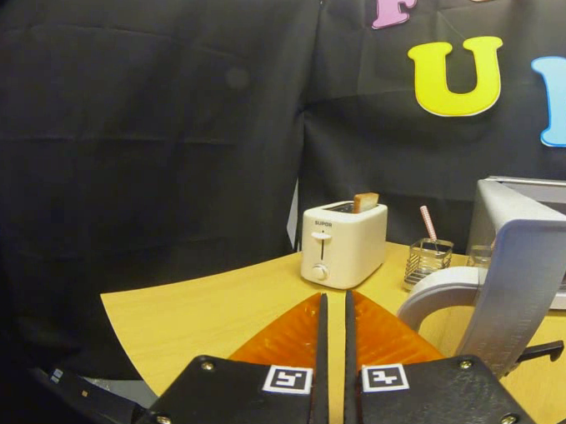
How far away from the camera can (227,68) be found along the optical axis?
30.85 inches

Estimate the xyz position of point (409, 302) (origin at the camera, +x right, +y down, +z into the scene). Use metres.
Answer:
(0.088, 0.078, 0.173)

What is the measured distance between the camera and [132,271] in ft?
2.382

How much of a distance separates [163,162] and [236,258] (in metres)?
0.433

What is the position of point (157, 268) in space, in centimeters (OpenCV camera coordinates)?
(-39.4, 20.5, 77.3)

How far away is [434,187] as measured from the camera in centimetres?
68.9

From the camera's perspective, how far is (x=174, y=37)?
0.647 m

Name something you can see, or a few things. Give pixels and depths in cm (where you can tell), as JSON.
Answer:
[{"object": "brown slice", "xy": [366, 202], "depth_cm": 53.6}, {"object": "wire holder", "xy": [427, 260]}, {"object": "pink-and-white striped straw", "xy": [428, 221], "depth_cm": 51.5}, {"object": "toaster", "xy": [343, 243], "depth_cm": 47.8}, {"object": "table", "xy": [197, 310], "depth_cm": 41.7}]

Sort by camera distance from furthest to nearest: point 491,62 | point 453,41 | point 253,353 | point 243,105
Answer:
1. point 243,105
2. point 453,41
3. point 491,62
4. point 253,353

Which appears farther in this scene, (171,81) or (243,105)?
(243,105)

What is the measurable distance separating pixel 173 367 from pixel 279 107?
941 millimetres

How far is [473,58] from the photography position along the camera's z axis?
0.515 m

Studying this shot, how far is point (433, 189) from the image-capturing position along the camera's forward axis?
0.692 metres

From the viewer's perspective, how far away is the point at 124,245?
0.705 meters

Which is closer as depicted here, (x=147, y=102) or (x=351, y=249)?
(x=351, y=249)

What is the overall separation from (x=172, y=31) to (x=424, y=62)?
82.1 cm

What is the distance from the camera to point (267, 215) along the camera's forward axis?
98.2 cm

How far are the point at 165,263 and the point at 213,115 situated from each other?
546 millimetres
